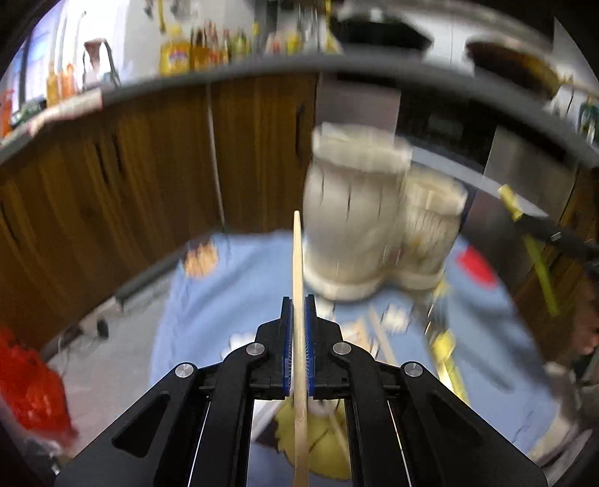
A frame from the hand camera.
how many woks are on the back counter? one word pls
Two
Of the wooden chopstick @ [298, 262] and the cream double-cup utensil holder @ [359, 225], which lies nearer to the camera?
the wooden chopstick
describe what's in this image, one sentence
A black gripper holds a thin wooden stick upright over a blue-covered table with a cream double-pot holder and scattered utensils, in a kitchen with brown wooden cabinets.
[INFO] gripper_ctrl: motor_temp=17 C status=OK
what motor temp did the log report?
The log reported a motor temp of 17 C.
